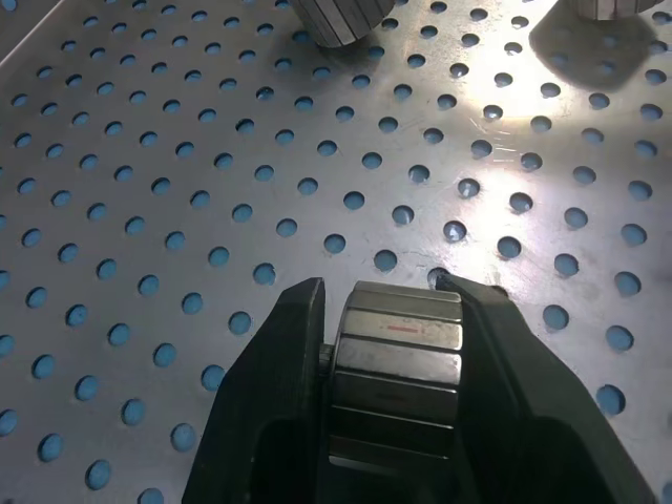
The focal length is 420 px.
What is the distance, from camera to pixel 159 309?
12.2 centimetres

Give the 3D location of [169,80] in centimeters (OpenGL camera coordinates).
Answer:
(-6.5, 6.9, -16.1)

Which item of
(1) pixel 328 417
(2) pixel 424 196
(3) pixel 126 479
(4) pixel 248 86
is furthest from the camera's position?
(4) pixel 248 86

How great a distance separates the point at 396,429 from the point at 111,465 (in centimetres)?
7.9

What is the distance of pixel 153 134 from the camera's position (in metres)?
0.15

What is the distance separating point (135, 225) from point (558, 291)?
5.09 inches

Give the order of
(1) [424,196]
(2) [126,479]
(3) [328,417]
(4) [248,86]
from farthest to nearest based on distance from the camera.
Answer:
1. (4) [248,86]
2. (1) [424,196]
3. (2) [126,479]
4. (3) [328,417]

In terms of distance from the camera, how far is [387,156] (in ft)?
0.44

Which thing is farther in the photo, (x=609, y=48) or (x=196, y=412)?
(x=609, y=48)

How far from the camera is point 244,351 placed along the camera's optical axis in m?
0.07

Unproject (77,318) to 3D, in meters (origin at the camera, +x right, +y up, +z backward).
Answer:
(-0.078, -0.019, -0.123)

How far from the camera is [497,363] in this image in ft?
0.22

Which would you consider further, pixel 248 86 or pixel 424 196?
pixel 248 86

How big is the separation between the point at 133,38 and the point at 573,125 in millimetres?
176

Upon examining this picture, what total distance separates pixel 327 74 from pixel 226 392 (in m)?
0.13

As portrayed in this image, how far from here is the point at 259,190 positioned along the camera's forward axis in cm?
13.5

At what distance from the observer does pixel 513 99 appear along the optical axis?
0.457 ft

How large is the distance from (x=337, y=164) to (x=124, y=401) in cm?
9.4

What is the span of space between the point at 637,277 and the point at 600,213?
0.81 inches

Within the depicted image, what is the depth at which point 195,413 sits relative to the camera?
0.11m

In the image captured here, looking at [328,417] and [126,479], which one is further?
[126,479]

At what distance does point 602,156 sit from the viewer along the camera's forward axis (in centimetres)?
12.7

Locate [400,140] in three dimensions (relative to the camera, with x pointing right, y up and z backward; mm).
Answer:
(21, 39, -137)
